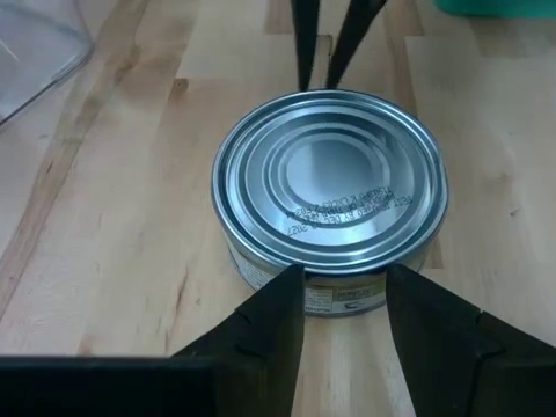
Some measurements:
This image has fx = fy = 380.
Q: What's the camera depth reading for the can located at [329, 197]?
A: 0.122 m
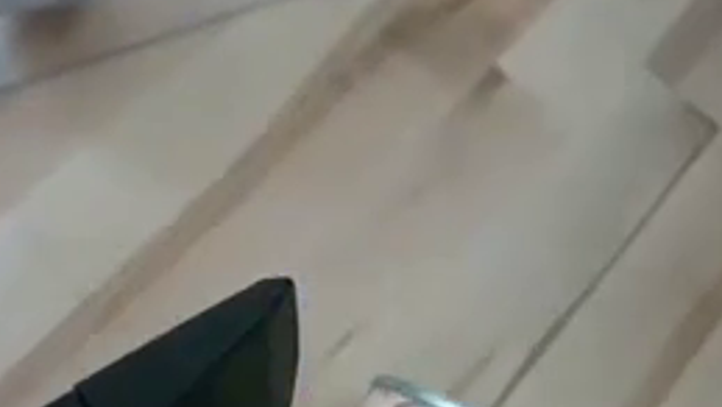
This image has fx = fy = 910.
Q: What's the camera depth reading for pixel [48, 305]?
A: 0.321 m
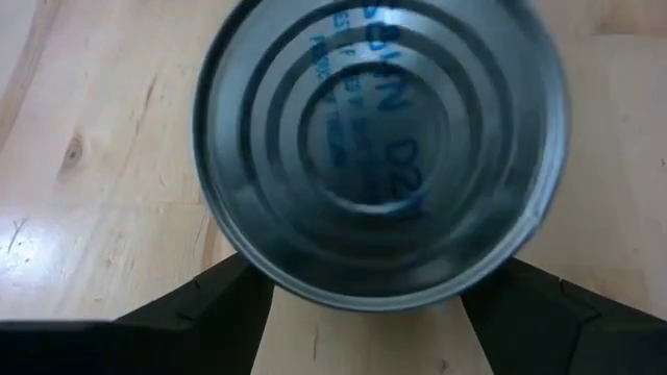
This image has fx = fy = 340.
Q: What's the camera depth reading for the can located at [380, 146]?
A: 0.078 m
